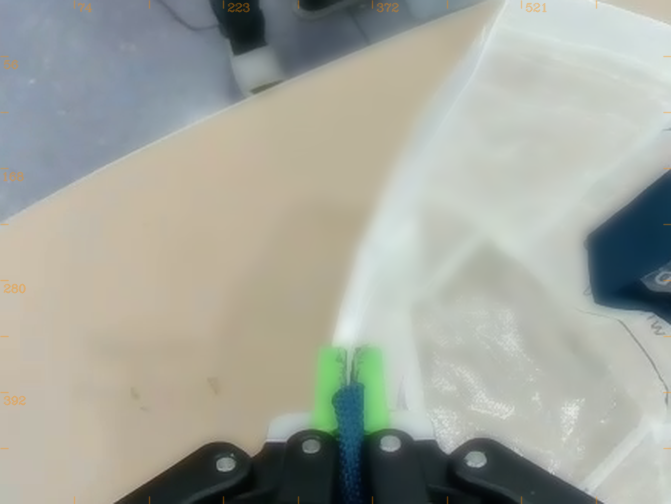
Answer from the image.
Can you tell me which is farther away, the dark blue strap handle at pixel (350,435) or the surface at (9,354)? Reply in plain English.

It's the surface at (9,354).

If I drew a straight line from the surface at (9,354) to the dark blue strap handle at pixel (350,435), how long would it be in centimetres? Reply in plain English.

Estimated: 37.3 centimetres.

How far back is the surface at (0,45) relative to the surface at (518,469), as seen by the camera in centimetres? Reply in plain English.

Roughly 125.5 centimetres farther from the camera.

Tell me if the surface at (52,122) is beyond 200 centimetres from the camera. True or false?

false

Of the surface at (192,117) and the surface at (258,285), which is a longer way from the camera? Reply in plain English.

Probably the surface at (192,117).

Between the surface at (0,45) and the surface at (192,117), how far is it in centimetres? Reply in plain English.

~67.3 centimetres

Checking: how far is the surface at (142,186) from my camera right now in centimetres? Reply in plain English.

The surface at (142,186) sits about 42.1 centimetres away.

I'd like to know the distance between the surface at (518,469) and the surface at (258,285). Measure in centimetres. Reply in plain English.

I'd say 33.3 centimetres.

